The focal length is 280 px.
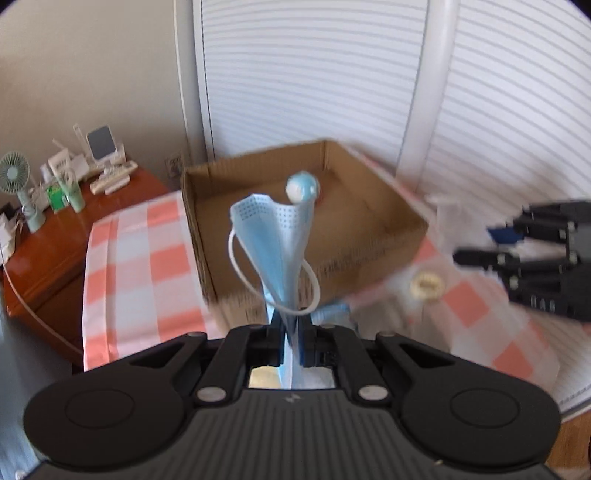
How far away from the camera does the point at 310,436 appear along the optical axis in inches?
1.76

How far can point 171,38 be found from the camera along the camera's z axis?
0.654 metres

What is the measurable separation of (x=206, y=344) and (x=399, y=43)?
1.816 ft

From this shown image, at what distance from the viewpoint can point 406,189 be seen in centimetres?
48.3

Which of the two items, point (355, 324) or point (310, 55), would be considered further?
point (310, 55)

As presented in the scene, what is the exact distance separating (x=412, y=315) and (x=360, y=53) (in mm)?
494

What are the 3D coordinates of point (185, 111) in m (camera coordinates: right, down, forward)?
(-0.394, -0.500, 0.870)

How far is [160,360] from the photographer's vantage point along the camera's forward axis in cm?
7.4

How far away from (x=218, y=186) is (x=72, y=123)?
0.642 meters

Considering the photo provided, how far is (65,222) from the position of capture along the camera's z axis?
486 mm

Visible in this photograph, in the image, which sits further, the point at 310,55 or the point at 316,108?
the point at 316,108

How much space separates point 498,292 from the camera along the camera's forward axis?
0.315m

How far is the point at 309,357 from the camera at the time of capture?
9.6 cm

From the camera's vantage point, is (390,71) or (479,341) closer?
(479,341)

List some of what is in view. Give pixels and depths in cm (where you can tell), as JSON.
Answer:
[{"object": "checked tablecloth", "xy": [147, 258], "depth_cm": 35.3}, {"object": "blue face mask", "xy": [275, 243]}, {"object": "pale hair ring", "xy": [426, 284]}]

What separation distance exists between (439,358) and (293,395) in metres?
0.046

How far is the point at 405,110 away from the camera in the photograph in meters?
0.461

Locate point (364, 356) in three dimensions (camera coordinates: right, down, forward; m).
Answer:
(0.021, 0.032, 0.076)
